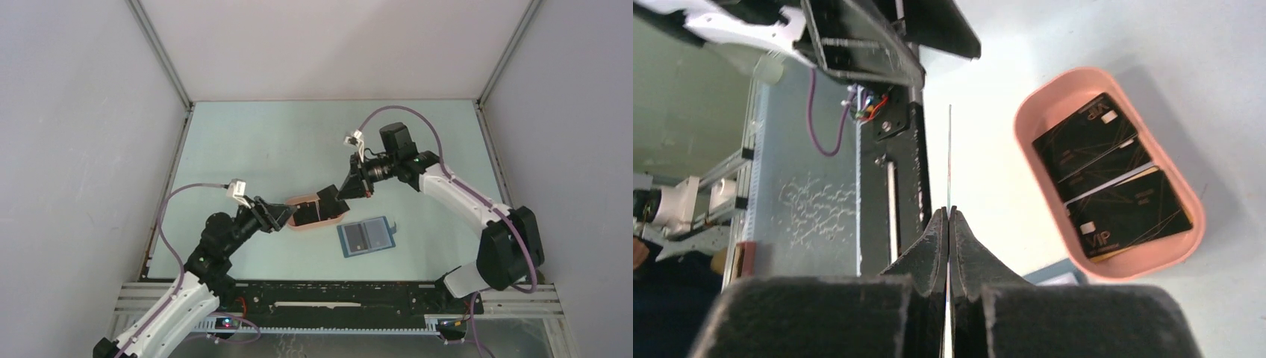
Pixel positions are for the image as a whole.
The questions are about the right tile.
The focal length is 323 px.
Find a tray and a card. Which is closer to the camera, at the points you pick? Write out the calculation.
Tray: pixel (1022, 142), depth: about 32.5 cm
Card: pixel (949, 153), depth: about 42.1 cm
Compare the depths: 32.5 < 42.1
Answer: tray
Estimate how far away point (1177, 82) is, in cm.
28.6
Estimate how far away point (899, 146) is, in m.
0.476
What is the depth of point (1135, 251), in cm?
27.0
